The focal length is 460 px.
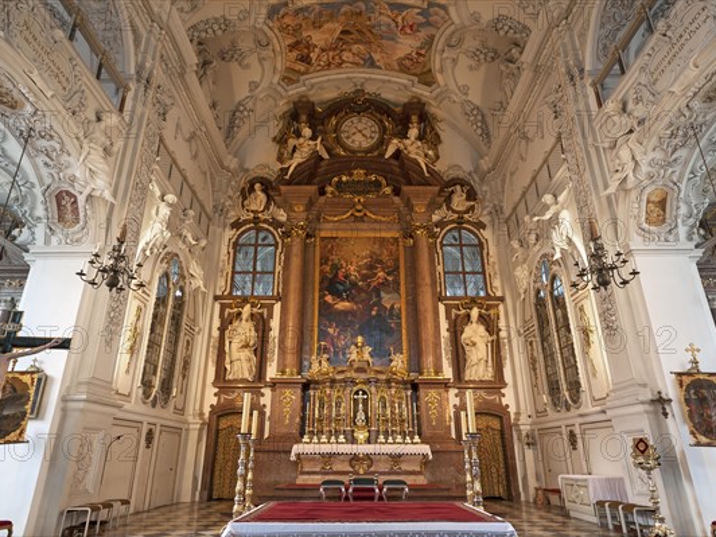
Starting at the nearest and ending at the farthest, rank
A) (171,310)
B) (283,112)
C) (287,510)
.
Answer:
(287,510)
(171,310)
(283,112)

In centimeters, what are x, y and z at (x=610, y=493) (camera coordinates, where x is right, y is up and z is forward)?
(409, -364, 749)

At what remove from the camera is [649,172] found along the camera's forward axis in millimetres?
6956

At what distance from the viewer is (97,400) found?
22.5 ft

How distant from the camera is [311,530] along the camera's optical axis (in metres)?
3.68

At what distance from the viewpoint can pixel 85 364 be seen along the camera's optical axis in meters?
6.86

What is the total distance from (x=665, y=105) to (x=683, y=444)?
4.62 meters

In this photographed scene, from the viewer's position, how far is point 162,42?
929 cm

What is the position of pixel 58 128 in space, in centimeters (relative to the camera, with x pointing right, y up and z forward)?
(-441, 206, 675)

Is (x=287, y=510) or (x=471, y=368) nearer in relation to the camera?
(x=287, y=510)

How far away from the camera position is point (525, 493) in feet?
37.4

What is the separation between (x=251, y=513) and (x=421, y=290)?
9.48 meters

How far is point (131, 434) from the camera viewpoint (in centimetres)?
882

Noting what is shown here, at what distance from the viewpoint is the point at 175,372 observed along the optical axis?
36.2ft

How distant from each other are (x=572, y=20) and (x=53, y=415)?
437 inches

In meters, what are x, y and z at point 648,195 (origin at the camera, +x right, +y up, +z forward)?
(4.47, 1.12, 7.12)

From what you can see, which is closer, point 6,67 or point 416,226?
point 6,67

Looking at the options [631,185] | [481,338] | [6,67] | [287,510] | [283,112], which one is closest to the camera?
[287,510]

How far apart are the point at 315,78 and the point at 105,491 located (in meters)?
12.6

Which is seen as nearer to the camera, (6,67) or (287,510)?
(287,510)

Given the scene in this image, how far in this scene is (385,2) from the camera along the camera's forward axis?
12.6 metres

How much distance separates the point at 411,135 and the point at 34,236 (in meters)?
10.8

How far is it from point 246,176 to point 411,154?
17.6 ft
